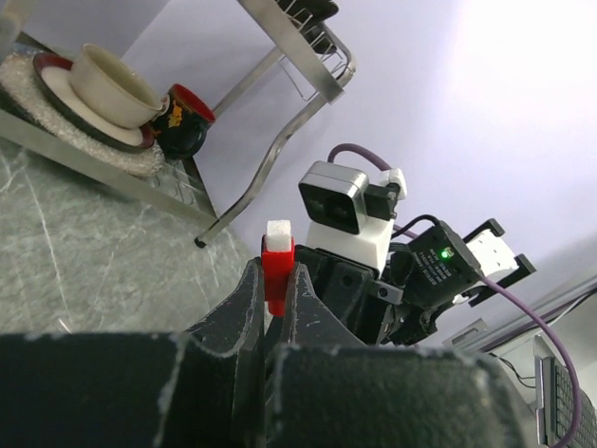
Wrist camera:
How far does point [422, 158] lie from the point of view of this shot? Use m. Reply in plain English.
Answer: Relative to the camera, point [422, 158] sits at a depth of 0.767 m.
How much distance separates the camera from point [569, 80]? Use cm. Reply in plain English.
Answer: Point [569, 80] has a depth from the camera of 68.7 cm.
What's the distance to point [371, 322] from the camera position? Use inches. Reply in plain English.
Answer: Along the camera's viewing axis, point [371, 322] is 9.5 in out.
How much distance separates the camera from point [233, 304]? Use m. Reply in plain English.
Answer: Relative to the camera, point [233, 304] sits at a depth of 0.097 m.
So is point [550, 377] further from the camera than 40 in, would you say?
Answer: no
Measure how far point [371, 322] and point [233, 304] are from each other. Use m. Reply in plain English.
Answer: The vector from point [371, 322] to point [233, 304] has a length of 0.164 m.
